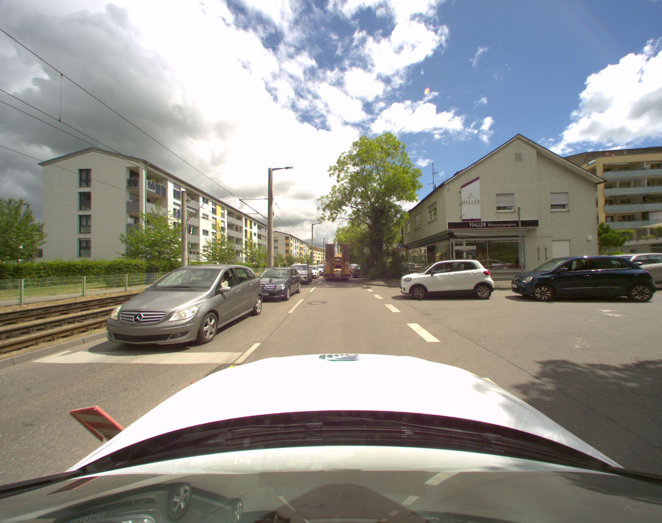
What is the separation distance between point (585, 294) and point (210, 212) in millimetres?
48054

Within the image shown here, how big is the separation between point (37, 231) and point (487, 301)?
31.7 m

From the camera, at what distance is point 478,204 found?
54.1ft

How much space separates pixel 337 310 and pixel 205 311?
14.3 ft

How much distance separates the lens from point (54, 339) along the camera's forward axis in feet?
19.0

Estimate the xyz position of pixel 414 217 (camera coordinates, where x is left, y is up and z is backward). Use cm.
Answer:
(-757, 397, -2363)

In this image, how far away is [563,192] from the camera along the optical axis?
1672 centimetres

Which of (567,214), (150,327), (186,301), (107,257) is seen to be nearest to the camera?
(150,327)

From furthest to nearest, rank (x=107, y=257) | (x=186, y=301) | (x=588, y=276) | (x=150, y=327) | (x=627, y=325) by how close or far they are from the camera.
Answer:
1. (x=107, y=257)
2. (x=588, y=276)
3. (x=627, y=325)
4. (x=186, y=301)
5. (x=150, y=327)

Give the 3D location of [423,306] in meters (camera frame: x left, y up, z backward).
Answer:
(-3.04, -1.57, -8.57)

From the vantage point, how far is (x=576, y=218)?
16.6 metres

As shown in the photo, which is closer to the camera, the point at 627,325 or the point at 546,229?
the point at 627,325

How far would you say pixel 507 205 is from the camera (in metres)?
16.5

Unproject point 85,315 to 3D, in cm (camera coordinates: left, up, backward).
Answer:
(924, -201, -916)

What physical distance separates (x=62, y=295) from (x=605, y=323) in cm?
2373

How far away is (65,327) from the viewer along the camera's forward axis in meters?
7.32

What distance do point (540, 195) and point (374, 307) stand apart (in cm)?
1603

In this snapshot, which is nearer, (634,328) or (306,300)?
(634,328)

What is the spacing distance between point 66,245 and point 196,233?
14.7 meters

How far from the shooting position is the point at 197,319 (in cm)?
472

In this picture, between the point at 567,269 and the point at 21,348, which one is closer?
the point at 21,348

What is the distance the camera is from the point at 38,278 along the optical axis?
18.8 meters

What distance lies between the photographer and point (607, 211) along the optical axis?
40.3 m
